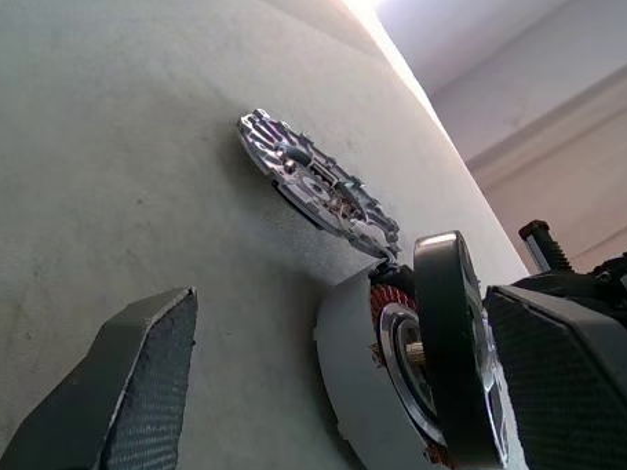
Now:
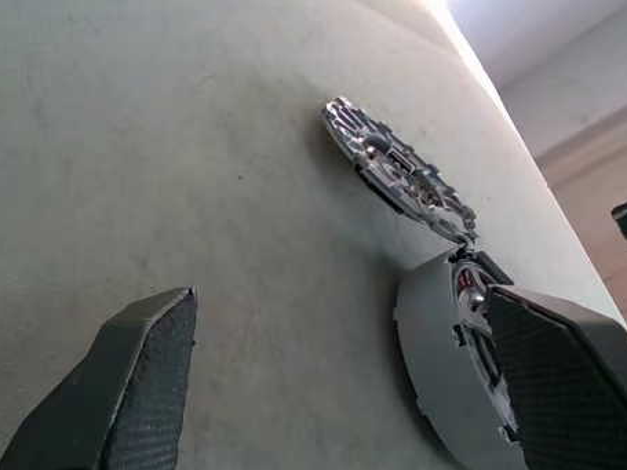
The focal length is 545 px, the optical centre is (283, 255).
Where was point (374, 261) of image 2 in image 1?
[293, 280]
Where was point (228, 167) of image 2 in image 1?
[126, 190]
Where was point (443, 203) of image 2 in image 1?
[365, 216]
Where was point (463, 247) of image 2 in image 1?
[385, 262]
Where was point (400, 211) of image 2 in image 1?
[319, 227]
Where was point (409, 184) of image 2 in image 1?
[331, 197]
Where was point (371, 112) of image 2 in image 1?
[292, 124]
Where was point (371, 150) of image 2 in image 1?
[290, 164]
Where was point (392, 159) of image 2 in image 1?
[313, 172]
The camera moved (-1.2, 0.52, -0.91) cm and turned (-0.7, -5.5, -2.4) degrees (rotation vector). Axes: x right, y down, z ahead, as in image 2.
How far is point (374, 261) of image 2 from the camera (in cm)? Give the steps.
Same point in image 1: (293, 280)
Lens distortion: small
Without the rotation = (293, 280) rotated by (0.7, 5.5, 2.4) degrees = (345, 275)
Shift in x = 345 - 374 = -29 px
Pixels from centre = 345 - 283 = 62 px
Depth = (focal length * move right - pixels from centre * move ahead) / shift = (545 * (-1.2) - 62 * (-0.91)) / (-29) = (-654 - (-56.42)) / (-29) = -597.58 / (-29) = 20.6 cm
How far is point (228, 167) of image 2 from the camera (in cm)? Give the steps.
Same point in image 1: (126, 190)
Lens distortion: small
Without the rotation = (126, 190) rotated by (0.7, 5.5, 2.4) degrees = (184, 179)
Shift in x = 184 - 228 = -44 px
Pixels from centre = 184 - 283 = -99 px
Depth = (focal length * move right - pixels from centre * move ahead) / shift = (545 * (-1.2) - (-99) * (-0.91)) / (-44) = (-654 - 90.09) / (-44) = -744.09 / (-44) = 16.9 cm
